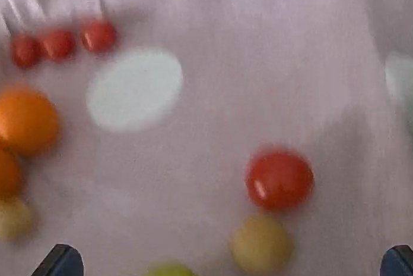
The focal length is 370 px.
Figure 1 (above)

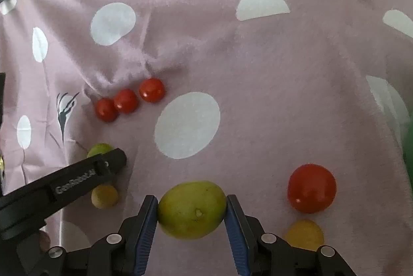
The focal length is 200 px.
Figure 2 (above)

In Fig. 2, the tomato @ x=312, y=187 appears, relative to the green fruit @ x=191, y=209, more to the right.
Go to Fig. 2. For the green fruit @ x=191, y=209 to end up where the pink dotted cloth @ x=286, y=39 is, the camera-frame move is 0.089 metres to the right, 0.132 metres up and 0.058 metres forward.
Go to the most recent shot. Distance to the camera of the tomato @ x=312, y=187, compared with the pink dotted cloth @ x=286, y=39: closer.
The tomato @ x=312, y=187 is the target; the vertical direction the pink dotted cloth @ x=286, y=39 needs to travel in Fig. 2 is down.
